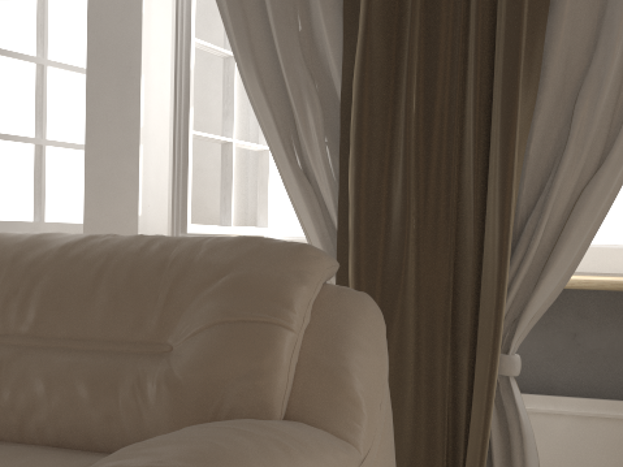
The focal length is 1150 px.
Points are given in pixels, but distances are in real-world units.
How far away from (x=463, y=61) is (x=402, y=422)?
911mm

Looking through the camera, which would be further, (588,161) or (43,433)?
(588,161)

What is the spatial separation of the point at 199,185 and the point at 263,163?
233 millimetres

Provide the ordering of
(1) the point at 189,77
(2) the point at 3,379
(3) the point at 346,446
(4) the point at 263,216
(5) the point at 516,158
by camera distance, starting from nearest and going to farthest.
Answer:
(3) the point at 346,446
(2) the point at 3,379
(5) the point at 516,158
(1) the point at 189,77
(4) the point at 263,216

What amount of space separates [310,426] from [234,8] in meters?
1.35

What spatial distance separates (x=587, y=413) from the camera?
3.41 metres

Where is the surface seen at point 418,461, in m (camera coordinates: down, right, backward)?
(0.57, 0.27, -2.89)

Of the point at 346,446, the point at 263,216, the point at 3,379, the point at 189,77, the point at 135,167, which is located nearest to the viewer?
the point at 346,446

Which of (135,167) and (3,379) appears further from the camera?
(135,167)

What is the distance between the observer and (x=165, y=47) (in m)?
3.80

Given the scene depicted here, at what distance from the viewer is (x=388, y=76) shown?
2.91m

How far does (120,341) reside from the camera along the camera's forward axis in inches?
94.3

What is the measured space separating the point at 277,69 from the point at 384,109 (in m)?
0.41

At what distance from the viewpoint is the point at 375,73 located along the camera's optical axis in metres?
2.88

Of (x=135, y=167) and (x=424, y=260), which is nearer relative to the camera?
(x=424, y=260)

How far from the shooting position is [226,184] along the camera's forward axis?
3684mm

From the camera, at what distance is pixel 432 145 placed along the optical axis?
2.90 meters

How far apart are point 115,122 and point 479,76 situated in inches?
52.5

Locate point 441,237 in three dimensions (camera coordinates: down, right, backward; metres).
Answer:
(0.01, 0.33, -2.91)

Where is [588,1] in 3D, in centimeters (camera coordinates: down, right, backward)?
(-56, 68, -285)

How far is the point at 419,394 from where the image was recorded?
2.90 meters

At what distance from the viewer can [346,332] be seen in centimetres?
240

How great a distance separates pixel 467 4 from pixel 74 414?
1.41m
